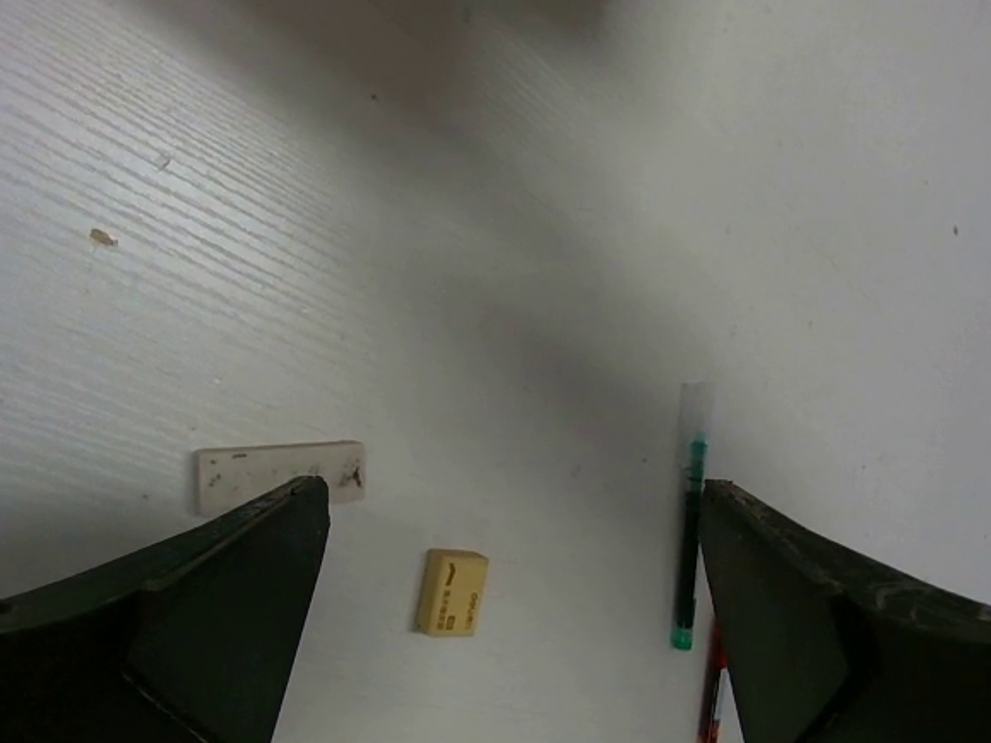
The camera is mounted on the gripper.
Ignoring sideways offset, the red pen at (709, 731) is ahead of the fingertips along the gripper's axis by 0.8 inches.
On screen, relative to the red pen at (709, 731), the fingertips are higher.
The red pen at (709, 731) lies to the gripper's right.
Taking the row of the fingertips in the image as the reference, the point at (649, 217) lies above it.
